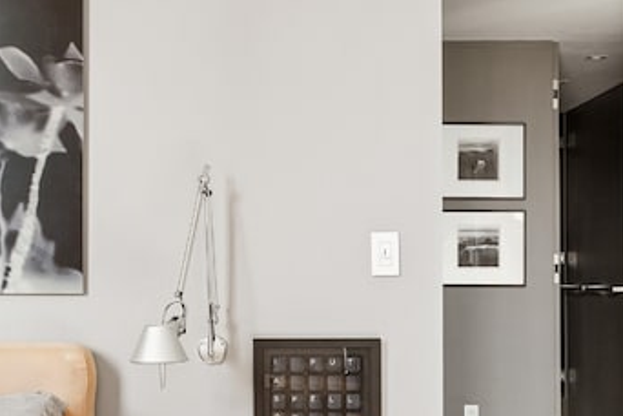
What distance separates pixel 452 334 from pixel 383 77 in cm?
289

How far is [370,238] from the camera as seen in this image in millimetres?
2598

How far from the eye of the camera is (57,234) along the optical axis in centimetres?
252

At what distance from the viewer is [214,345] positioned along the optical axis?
248cm

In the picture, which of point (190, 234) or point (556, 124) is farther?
point (556, 124)

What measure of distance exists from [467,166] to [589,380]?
2.51m

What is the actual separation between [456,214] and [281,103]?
9.37ft

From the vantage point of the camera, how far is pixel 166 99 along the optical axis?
8.48 ft

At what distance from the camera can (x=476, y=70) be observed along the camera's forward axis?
17.5 feet

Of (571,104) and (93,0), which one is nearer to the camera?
(93,0)

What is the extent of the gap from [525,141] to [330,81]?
296 centimetres

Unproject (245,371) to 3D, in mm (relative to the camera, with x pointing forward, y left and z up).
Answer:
(2557, 195, -477)

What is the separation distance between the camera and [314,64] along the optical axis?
262 centimetres

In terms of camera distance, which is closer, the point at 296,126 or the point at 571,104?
the point at 296,126

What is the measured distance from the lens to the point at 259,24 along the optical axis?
261 cm

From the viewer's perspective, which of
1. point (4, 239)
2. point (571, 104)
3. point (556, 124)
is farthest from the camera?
point (571, 104)

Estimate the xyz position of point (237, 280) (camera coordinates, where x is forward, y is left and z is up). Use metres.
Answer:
(2.57, 0.22, -0.21)

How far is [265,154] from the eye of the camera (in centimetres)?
260

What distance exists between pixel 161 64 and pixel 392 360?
1.10 m

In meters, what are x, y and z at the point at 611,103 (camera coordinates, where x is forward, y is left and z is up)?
(6.75, -2.19, 0.76)

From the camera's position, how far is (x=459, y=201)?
5316 millimetres

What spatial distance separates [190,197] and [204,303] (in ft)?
1.03

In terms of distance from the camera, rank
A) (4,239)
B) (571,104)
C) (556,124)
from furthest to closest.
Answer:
(571,104) → (556,124) → (4,239)
